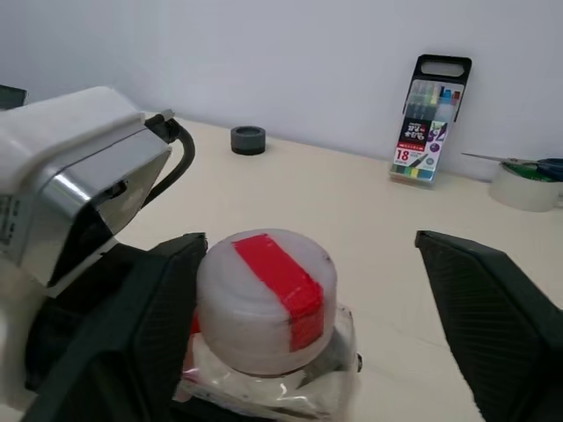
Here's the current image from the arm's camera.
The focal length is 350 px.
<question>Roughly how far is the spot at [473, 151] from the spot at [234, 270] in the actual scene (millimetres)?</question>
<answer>603 millimetres</answer>
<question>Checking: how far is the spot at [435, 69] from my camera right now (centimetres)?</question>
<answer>55.0 centimetres</answer>
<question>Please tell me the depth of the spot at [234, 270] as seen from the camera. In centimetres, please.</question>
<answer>9.6 centimetres</answer>
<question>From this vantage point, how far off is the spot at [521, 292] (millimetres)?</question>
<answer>66 millimetres</answer>
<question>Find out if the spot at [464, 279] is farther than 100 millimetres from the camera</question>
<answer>no</answer>
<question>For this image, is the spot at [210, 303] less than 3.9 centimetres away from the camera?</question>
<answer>no</answer>
